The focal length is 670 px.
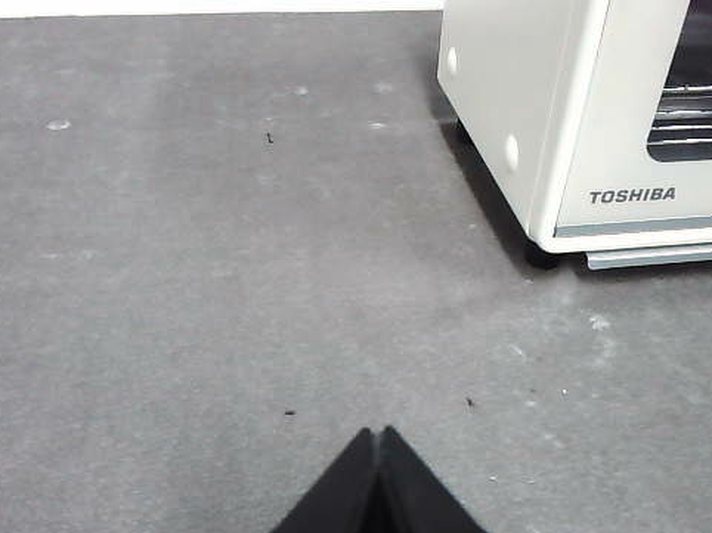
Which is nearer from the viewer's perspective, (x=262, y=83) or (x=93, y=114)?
(x=93, y=114)

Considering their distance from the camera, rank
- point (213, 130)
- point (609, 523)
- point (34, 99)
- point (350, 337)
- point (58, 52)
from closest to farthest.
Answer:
point (609, 523) < point (350, 337) < point (213, 130) < point (34, 99) < point (58, 52)

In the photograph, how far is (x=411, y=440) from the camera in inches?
10.13

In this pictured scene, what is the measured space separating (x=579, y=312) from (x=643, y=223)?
0.05 meters

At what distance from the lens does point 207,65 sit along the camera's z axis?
0.57 metres

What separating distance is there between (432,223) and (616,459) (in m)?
0.17

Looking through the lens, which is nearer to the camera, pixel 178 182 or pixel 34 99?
pixel 178 182

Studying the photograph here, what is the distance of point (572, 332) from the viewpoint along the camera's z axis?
1.011 ft

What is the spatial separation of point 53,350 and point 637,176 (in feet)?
0.88

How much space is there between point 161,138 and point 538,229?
27.3cm

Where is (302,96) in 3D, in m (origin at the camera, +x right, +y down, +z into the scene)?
(-0.042, -0.132, 0.527)

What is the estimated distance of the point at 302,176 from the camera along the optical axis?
0.42m

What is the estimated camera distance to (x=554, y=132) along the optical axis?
0.936 feet

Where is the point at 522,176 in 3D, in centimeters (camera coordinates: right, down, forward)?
(8.0, -4.3, 32.2)

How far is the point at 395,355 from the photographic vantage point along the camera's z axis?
29.6 centimetres

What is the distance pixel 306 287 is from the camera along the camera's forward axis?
33.4cm

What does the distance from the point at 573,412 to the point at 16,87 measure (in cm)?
47.5

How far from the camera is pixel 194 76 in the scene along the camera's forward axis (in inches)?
21.79

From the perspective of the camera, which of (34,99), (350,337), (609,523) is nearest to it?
(609,523)

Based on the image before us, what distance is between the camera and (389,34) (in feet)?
2.12

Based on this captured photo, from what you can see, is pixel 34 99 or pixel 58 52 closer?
pixel 34 99

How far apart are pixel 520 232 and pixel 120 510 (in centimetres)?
24.8

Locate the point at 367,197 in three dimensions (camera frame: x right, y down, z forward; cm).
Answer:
(0.7, -4.2, 40.5)
